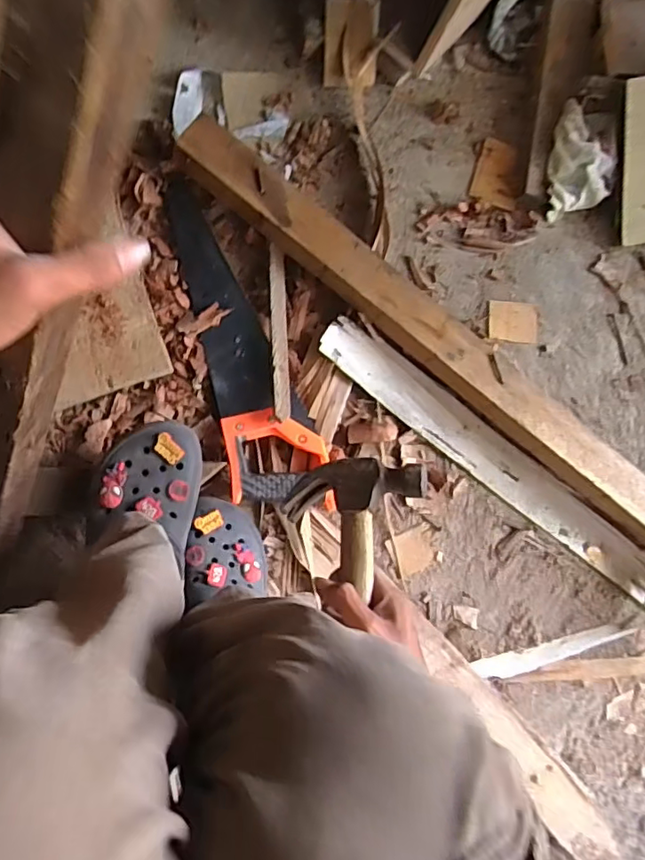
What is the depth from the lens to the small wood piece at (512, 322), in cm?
75.5
